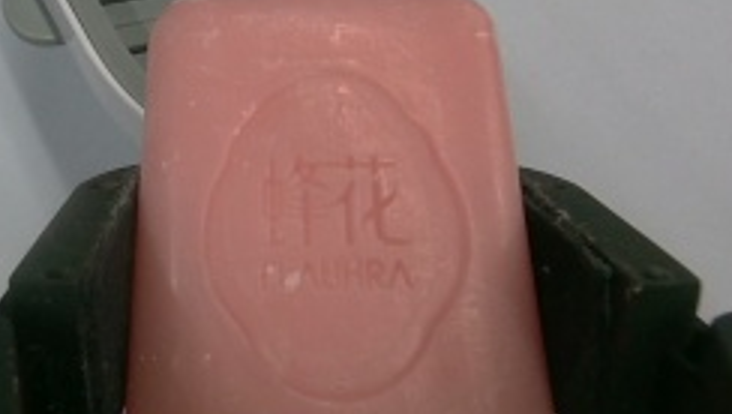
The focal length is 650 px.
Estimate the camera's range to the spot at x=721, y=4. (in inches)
9.4
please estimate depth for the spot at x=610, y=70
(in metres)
0.219
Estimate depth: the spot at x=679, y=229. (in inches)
7.7
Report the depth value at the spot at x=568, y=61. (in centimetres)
21.8
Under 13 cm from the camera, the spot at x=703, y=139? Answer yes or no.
No
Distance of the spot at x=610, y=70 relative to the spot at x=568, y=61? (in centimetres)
1.3
